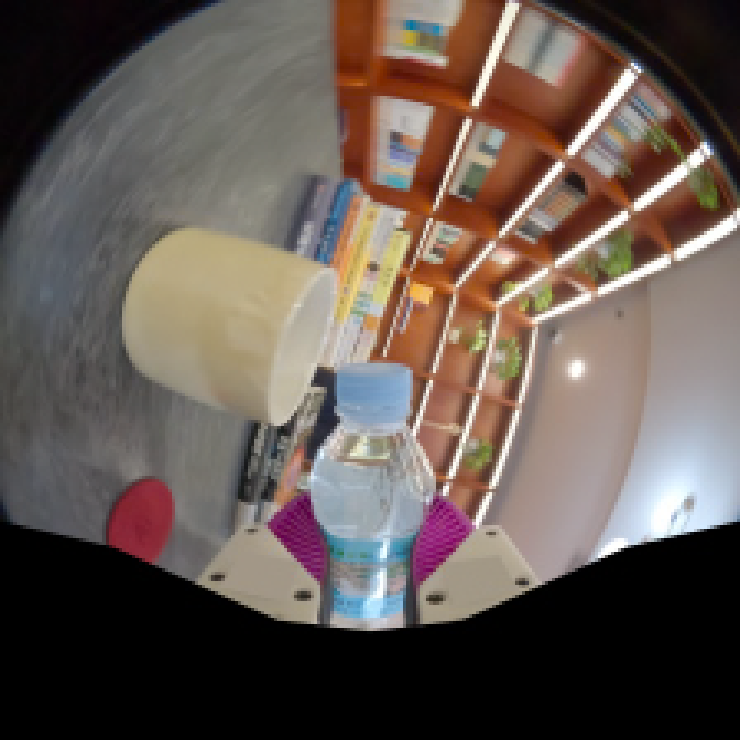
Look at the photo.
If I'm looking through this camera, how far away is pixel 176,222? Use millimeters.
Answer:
About 107 millimeters from the camera.
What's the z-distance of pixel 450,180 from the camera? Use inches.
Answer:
That's 47.9 inches.
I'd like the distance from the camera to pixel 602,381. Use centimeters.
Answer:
The camera is 154.7 centimeters from pixel 602,381.
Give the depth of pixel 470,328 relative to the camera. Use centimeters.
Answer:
The camera is 249.2 centimeters from pixel 470,328.
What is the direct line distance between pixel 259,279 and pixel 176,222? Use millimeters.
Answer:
About 72 millimeters apart.
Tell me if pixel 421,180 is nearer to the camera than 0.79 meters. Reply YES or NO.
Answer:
NO
